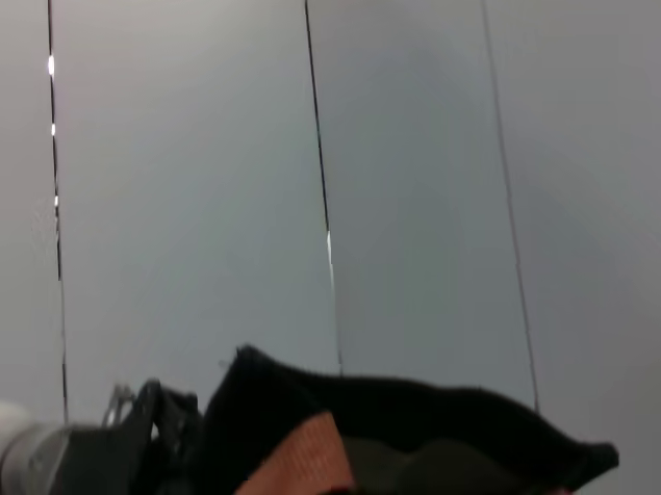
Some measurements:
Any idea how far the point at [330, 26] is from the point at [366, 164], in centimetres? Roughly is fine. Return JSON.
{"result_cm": 23}
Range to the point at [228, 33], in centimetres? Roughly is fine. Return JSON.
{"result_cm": 97}
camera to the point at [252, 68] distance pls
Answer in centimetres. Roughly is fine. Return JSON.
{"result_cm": 98}
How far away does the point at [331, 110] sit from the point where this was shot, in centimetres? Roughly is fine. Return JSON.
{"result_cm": 99}
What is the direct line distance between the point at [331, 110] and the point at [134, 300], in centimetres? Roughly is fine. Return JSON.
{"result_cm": 41}
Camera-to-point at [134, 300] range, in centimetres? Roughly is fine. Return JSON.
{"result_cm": 87}
